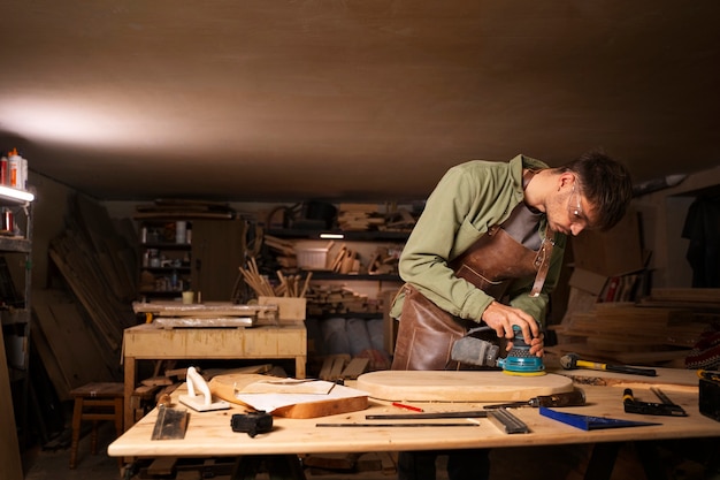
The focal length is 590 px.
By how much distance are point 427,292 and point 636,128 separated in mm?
3657

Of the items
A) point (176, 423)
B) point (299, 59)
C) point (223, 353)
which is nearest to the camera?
point (176, 423)

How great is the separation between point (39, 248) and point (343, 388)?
273 inches

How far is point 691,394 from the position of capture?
85.4 inches

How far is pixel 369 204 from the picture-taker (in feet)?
32.5

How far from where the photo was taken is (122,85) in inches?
157

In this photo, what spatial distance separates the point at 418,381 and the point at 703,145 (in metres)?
4.98

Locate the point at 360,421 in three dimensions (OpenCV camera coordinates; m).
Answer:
(0.00, 0.51, 1.65)

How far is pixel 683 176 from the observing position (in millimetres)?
7035

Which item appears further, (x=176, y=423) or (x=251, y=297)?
(x=251, y=297)

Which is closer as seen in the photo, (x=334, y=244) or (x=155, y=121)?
(x=155, y=121)

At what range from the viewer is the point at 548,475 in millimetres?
4527

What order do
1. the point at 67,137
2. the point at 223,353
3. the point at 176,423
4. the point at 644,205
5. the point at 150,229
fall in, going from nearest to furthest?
1. the point at 176,423
2. the point at 223,353
3. the point at 67,137
4. the point at 644,205
5. the point at 150,229

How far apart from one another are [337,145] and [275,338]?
2270mm

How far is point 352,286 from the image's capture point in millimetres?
10062

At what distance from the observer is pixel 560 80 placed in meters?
3.85

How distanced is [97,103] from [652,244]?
686cm

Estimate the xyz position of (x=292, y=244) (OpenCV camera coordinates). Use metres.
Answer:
(-1.12, 0.08, 9.70)

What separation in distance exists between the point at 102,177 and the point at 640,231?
23.9 feet

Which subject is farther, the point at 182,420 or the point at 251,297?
the point at 251,297

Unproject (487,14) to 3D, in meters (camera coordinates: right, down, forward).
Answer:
(0.63, -1.12, 2.90)

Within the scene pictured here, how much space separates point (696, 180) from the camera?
22.7ft

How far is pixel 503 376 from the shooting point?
2.17 metres
